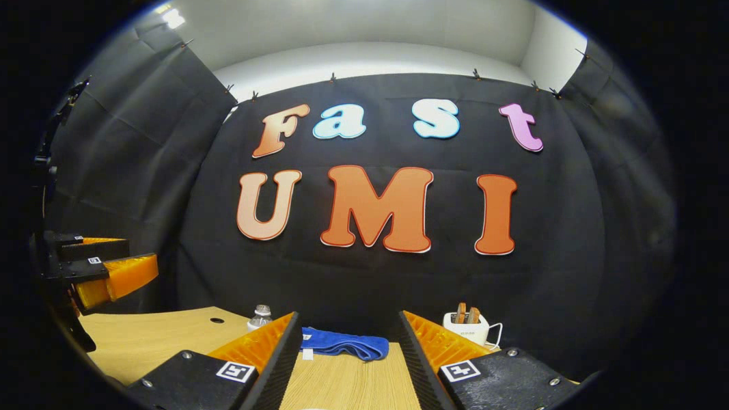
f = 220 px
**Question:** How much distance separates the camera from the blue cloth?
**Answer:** 50.3 centimeters

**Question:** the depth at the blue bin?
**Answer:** not in this picture

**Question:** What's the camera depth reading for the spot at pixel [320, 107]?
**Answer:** 94.9 centimeters

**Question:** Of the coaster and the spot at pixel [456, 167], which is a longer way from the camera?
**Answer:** not in the image

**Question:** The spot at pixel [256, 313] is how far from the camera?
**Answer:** 32.3 centimeters

